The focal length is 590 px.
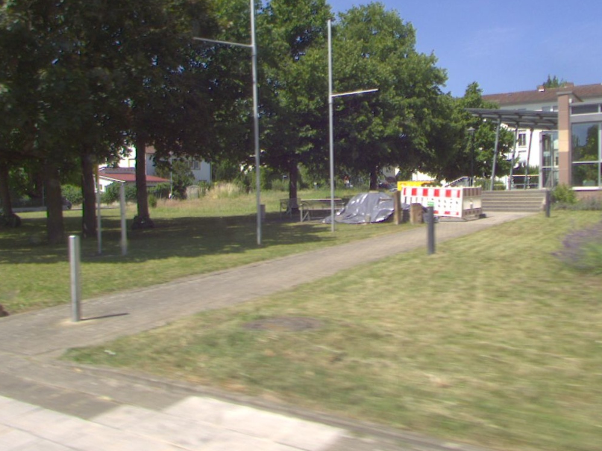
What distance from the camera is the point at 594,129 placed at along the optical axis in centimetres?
2464

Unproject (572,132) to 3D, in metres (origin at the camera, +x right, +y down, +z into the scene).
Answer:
(11.39, -3.76, 24.58)

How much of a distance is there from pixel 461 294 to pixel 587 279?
164cm

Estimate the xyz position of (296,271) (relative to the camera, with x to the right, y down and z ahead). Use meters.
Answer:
(-0.06, 0.73, 9.81)

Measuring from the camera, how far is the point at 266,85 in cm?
3138

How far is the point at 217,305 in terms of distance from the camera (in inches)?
288

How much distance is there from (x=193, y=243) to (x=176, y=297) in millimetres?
7675

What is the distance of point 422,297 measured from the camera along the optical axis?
6.78 m

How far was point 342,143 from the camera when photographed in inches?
1107

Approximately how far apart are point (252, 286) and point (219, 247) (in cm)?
560

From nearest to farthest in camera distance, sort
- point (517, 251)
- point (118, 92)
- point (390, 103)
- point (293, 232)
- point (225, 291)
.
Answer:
point (225, 291)
point (517, 251)
point (118, 92)
point (293, 232)
point (390, 103)

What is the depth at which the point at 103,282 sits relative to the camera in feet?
29.1

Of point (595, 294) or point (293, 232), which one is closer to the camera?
point (595, 294)

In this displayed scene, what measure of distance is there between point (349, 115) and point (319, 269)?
988 inches

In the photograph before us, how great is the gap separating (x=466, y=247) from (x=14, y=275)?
26.5 feet

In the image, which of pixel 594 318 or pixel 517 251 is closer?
pixel 594 318

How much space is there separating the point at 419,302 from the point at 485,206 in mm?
19876

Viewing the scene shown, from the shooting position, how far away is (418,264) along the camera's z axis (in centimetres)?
954

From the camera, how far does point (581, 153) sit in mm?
27289

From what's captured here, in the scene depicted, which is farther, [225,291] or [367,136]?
[367,136]

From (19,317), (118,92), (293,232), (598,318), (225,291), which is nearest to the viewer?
(598,318)

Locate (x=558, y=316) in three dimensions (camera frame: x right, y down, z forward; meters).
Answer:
(2.47, 0.83, 5.67)

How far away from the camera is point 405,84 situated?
37.8m
